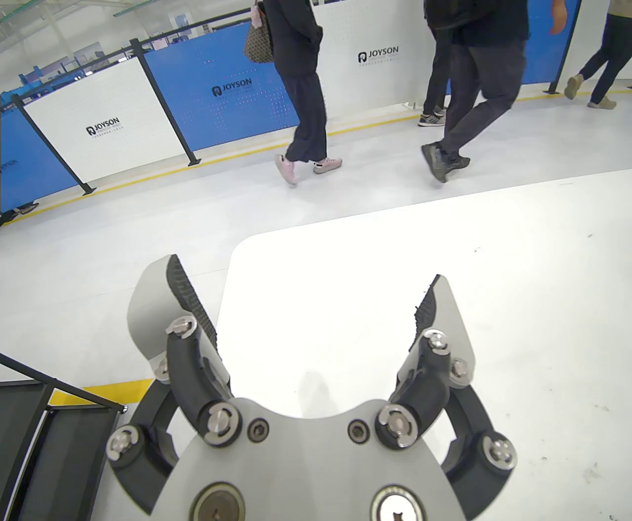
What's farther from the viewpoint: the surface at (180, 382) or the surface at (184, 46)?
the surface at (184, 46)
what's the real distance the surface at (55, 253) to the surface at (184, 46)
2.10 meters
Need depth of the surface at (55, 253) from the camera.
1.87 meters
How far does the surface at (382, 19) lie from the point of view of this shot?
1.95 meters
Tell me how much more distant the surface at (184, 195) is than the surface at (335, 363).
1.85 meters
I want to know how far the surface at (371, 97) is from the camera.
2.41 meters
